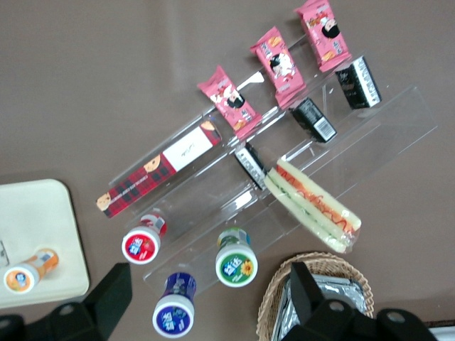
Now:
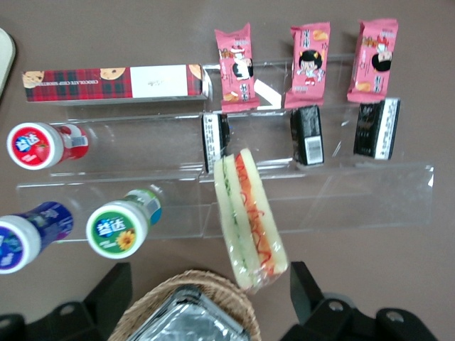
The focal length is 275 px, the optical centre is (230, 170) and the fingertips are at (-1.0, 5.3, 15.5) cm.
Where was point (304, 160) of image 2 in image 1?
[322, 139]
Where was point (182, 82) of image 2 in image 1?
[203, 139]
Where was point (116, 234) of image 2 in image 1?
[239, 268]
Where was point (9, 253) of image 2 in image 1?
[180, 320]
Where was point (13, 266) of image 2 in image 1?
[187, 327]
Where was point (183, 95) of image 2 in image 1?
[210, 147]
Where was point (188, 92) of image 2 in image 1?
[212, 144]
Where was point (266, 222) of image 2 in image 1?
[328, 201]
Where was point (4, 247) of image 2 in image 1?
[175, 318]
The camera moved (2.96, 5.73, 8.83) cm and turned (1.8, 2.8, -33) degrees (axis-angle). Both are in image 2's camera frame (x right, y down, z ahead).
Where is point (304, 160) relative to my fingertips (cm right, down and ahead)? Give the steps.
In image 1: (322, 139)
Lens distortion: small
Without the rotation = (322, 139) rotated by (-1.8, -2.8, 33) degrees = (308, 198)
Parallax in y = 198 - 160 = 38 px
Pixels from centre = 198 - 170 = 28 px
Depth = (focal length * move down - pixels from centre * move ahead) / parallax = (275 * 5.73 - 28 * 8.83) / 38 = (1575.75 - 247.24) / 38 = 1328.51 / 38 = 35.0 cm
Right of the camera = (x - centre x) * depth / focal length = (304 - 230) * 35.0 / 275 = 9.4 cm
Down from the camera = (y - centre y) * depth / focal length = (160 - 170) * 35.0 / 275 = -1.3 cm
From the fingertips = (right, down, depth) - fingertips = (9.4, -1.3, 35.0) - (-1.0, 5.3, 15.5) = (10.4, -6.6, 19.5) cm
If I closed now, would that point be between the fingertips? no
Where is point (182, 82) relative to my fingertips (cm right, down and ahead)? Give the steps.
In image 1: (203, 139)
Lens distortion: small
Without the rotation = (203, 139) rotated by (-1.8, -2.8, 33) degrees = (209, 134)
Parallax in y = 134 - 82 = 52 px
Pixels from centre = 134 - 170 = -36 px
Depth = (focal length * move down - pixels from centre * move ahead) / parallax = (275 * 5.73 - (-36) * 8.83) / 52 = (1575.75 - (-317.88)) / 52 = 1893.63 / 52 = 36.4 cm
Right of the camera ≈ -6.4 cm
Down from the camera ≈ -11.9 cm
From the fingertips = (right, down, depth) - fingertips = (-6.4, -11.9, 36.4) - (-1.0, 5.3, 15.5) = (-5.4, -17.2, 20.9) cm
If I closed now, would that point be between the fingertips? no
